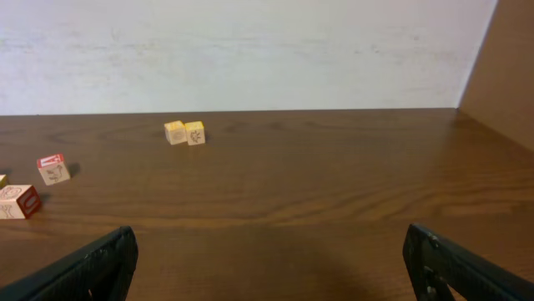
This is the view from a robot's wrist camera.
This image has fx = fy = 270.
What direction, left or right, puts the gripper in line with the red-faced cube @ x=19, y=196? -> Left
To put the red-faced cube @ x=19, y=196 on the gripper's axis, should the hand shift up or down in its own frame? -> Down
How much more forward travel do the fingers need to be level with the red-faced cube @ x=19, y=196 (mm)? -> 186 mm
